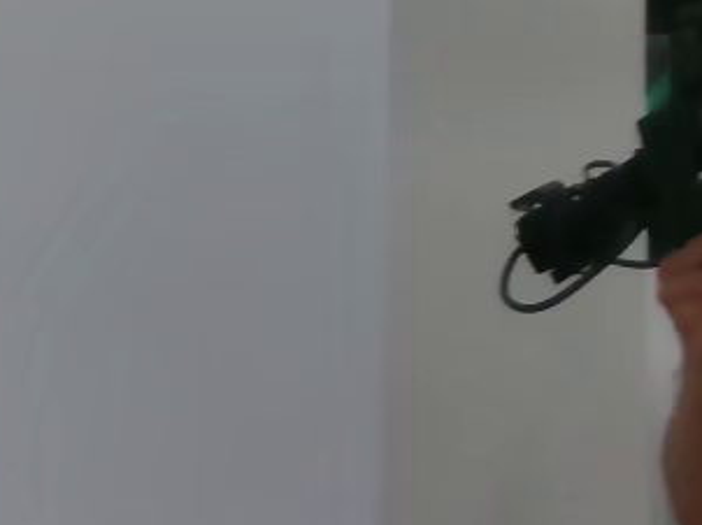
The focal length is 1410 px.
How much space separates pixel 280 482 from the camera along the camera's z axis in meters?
0.84

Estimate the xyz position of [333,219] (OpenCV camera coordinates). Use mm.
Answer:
(-11, -27, 892)

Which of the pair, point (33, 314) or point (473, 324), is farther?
point (473, 324)

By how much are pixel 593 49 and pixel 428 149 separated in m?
0.26

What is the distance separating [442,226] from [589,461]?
1.182 ft

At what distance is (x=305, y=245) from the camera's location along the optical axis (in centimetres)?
88.6

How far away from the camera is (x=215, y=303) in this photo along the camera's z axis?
87.2 cm

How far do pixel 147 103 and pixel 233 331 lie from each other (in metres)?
0.16

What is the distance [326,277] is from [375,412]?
90mm

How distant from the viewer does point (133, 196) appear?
888 mm

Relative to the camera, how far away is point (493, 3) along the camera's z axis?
1.96m

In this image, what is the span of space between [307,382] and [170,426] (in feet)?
0.29

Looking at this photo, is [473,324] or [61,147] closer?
[61,147]

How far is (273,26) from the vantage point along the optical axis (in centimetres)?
92.4

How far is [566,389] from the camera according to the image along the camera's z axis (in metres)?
1.84

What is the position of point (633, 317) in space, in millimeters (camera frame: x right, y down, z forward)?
(367, 72, 1863)

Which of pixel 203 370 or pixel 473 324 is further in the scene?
pixel 473 324

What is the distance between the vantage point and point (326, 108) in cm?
91.2

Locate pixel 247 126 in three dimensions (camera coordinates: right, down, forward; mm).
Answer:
(-66, -87, 905)

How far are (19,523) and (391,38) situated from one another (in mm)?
389

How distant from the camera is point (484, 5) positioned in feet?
6.43
